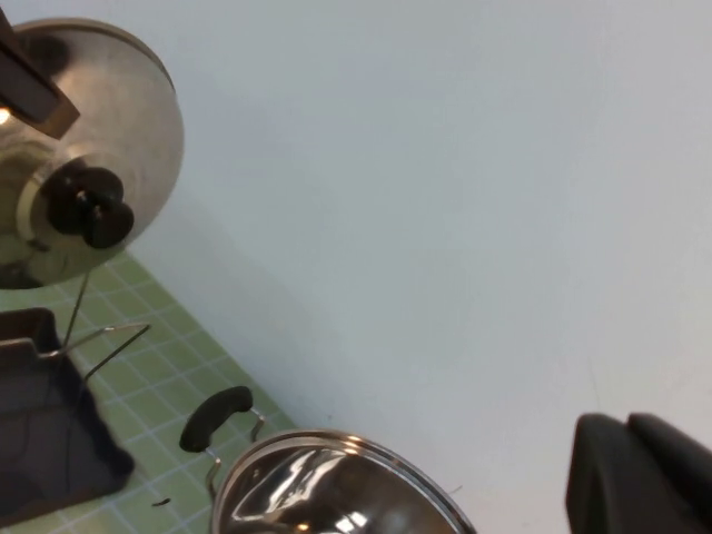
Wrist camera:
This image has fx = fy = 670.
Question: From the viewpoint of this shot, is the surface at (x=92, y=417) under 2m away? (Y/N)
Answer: Y

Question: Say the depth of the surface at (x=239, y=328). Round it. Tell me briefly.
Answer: Somewhere near 0.80m.

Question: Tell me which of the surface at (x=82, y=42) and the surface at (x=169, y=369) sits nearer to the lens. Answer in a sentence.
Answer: The surface at (x=82, y=42) is in front.

